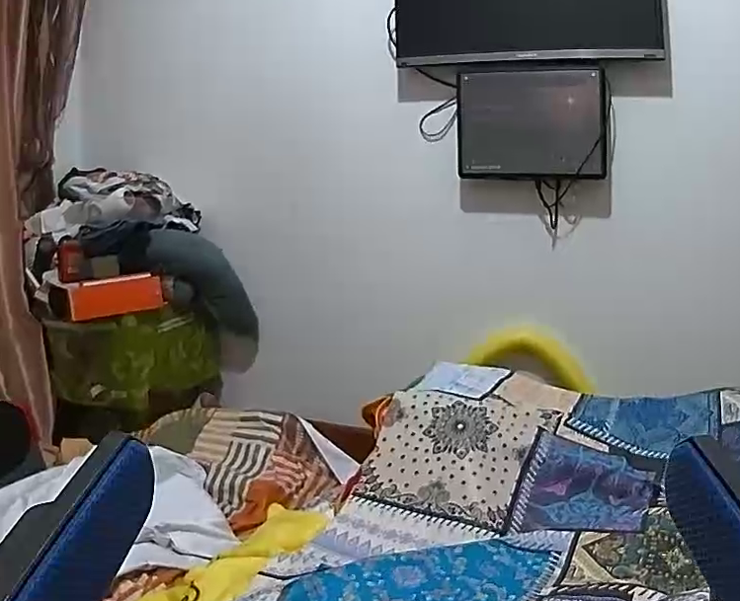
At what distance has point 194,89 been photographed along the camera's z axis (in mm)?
1970

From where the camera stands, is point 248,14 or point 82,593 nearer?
point 82,593

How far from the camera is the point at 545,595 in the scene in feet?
1.709

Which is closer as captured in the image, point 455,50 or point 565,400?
point 565,400

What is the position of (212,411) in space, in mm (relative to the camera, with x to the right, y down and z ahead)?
(-370, 261, 1389)

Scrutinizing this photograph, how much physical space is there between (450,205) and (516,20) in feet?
1.820

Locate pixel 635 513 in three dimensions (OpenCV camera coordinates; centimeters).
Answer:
(31.7, 26.2, 65.7)

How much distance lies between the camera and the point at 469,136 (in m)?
1.567

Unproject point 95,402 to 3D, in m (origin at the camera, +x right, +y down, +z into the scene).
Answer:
(-0.867, 0.326, 1.773)

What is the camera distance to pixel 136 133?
2099 millimetres

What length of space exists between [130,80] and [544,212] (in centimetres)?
157.6

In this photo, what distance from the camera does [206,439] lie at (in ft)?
4.302

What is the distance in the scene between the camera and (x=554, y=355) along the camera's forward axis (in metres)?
1.645

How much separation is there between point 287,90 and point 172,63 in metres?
0.508

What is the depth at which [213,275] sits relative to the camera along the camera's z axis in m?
1.845

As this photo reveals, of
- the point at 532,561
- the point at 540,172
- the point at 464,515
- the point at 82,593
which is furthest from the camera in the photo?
the point at 540,172

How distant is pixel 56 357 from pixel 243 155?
0.909m

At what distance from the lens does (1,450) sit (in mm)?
126

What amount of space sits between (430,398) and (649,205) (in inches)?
37.31

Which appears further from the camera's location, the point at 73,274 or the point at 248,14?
the point at 248,14

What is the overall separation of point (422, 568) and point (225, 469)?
69.8 centimetres

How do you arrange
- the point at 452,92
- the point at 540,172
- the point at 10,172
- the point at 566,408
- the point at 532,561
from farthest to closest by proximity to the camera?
1. the point at 10,172
2. the point at 452,92
3. the point at 540,172
4. the point at 566,408
5. the point at 532,561

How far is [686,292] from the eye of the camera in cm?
149.4
